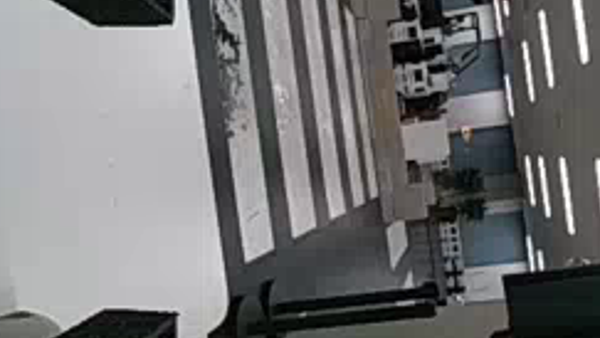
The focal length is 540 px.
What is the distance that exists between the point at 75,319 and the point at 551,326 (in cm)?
139.2

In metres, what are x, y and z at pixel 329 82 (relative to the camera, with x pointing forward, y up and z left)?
(4.857, 0.782, -0.281)

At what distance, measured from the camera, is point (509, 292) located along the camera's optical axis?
1.567 meters

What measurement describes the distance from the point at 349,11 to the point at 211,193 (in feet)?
19.664

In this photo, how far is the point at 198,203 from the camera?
28.58 inches

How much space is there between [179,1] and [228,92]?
2.031 m

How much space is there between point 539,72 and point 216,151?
836.9 centimetres

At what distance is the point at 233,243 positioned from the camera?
260.3cm

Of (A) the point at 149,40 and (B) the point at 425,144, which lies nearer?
(A) the point at 149,40

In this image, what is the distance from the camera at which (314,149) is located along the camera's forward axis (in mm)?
4149

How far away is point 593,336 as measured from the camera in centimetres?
140.3

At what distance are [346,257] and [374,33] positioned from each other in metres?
3.962

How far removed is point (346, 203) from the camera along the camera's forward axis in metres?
4.877

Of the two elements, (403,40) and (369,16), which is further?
(403,40)

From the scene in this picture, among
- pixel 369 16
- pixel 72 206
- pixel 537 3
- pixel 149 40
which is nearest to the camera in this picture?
pixel 72 206

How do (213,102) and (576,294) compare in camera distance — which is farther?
(213,102)

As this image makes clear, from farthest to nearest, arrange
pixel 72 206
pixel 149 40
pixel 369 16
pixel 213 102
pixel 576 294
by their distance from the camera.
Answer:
pixel 369 16, pixel 213 102, pixel 576 294, pixel 149 40, pixel 72 206

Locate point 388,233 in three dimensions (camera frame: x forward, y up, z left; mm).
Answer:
(6943, -840, -1175)

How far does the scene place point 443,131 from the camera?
9.055m

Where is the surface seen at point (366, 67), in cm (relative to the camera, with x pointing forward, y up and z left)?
(703.0, 133.9, -89.4)

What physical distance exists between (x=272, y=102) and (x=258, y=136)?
15.84 inches

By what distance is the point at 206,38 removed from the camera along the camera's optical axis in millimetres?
2594

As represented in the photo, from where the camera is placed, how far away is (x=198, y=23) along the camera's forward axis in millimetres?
2540
